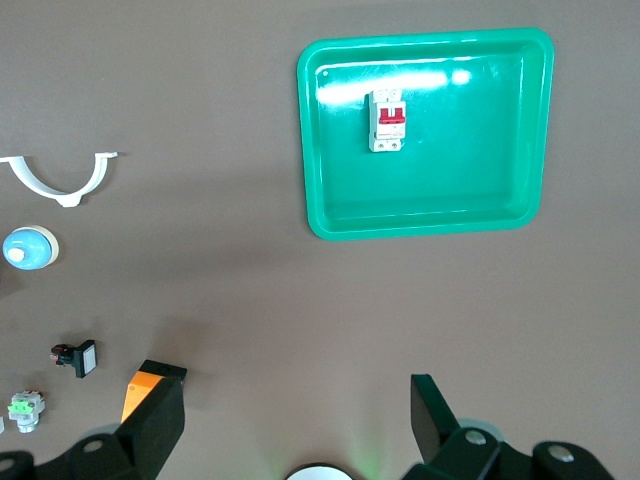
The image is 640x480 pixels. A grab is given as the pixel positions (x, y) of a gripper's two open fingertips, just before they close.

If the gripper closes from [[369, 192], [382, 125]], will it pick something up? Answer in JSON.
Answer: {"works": false, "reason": "finger_hits_object"}

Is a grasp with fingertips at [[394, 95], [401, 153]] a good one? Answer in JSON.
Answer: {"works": true}

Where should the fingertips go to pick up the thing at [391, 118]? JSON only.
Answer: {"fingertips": [[364, 128], [408, 126]]}

